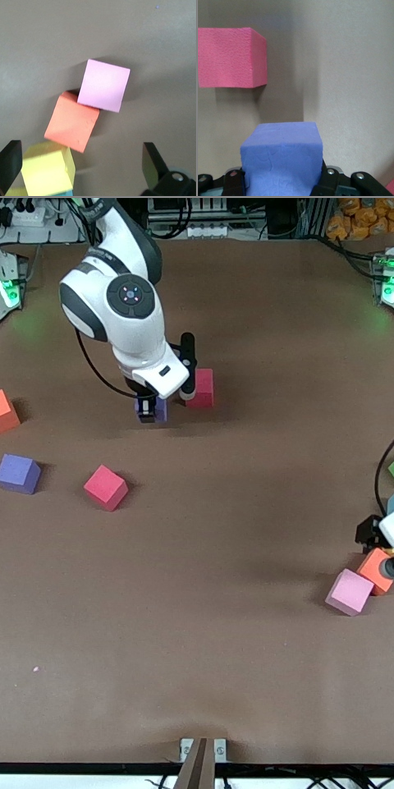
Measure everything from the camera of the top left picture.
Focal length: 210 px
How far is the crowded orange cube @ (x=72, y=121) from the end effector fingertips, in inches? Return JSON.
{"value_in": 4.8}

